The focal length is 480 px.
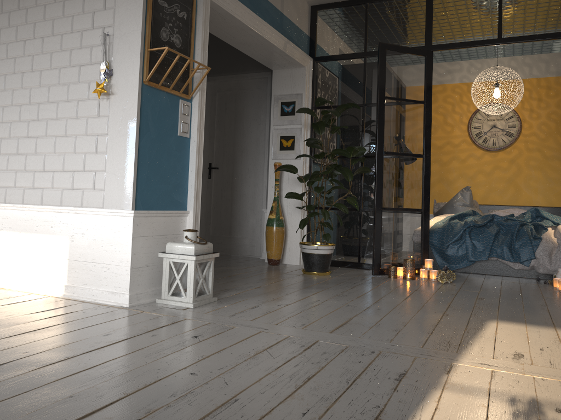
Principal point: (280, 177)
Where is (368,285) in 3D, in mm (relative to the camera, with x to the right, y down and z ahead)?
(760, 931, 4162)

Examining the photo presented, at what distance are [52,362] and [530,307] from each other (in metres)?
3.09

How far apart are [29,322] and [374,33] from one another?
434 cm

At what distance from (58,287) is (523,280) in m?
4.23

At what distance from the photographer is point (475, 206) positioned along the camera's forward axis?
6532mm

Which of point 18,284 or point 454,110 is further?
point 454,110

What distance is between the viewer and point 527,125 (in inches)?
276

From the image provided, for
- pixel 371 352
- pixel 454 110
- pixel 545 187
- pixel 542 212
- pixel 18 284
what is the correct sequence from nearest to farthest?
pixel 371 352, pixel 18 284, pixel 542 212, pixel 545 187, pixel 454 110

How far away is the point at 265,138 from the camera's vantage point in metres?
5.97

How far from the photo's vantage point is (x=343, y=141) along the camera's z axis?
540 cm

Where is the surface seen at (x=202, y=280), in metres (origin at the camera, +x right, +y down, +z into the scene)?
(-0.51, 0.67, 3.15)

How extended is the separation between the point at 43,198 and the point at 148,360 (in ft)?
5.95

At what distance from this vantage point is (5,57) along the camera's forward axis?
3620mm

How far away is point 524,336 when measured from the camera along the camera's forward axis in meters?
2.63

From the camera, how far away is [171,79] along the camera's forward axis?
334 cm

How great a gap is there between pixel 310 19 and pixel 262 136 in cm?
151

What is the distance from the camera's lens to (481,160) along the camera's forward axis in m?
7.25

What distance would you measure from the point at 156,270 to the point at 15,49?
6.43 ft

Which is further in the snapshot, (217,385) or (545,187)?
(545,187)

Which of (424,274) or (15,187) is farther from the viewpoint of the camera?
(424,274)

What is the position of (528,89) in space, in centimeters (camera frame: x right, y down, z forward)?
(361, -127, 704)

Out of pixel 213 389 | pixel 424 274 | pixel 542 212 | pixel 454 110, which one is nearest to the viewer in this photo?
pixel 213 389

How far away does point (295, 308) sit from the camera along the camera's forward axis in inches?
123
